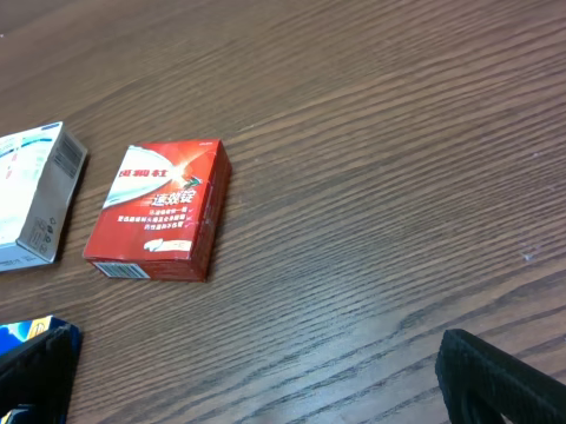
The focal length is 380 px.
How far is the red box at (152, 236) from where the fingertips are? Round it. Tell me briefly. It's 0.14 metres.
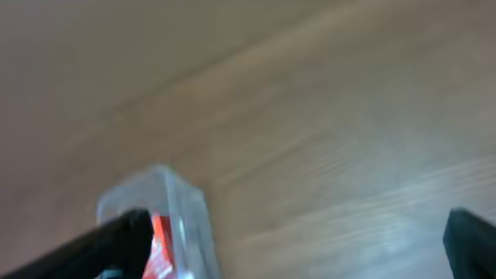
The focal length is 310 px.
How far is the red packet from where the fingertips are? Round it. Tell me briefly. It's 0.39 metres.
